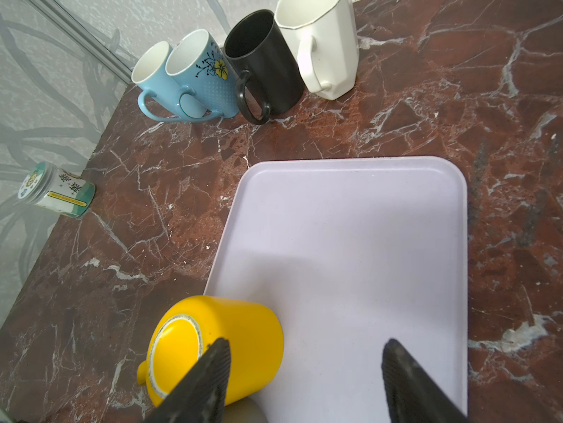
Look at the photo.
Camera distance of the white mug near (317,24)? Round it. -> 24 cm
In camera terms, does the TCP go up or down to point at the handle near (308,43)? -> Up
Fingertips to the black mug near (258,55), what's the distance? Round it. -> 31 cm
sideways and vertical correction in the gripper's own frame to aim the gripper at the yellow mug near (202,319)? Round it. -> Left: 7 cm, down: 6 cm
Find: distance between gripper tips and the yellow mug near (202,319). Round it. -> 11 cm
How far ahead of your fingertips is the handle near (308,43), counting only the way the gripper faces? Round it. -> 23 cm
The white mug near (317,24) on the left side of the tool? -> No
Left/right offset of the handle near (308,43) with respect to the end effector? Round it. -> Right: 1 cm
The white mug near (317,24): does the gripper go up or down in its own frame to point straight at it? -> Up
